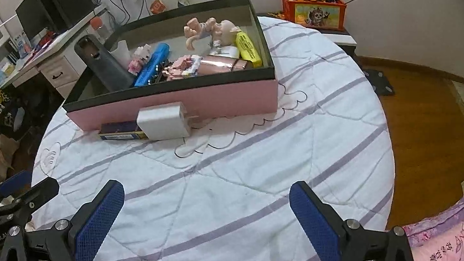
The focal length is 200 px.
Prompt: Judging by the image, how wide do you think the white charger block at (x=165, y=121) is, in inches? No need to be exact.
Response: 2 inches

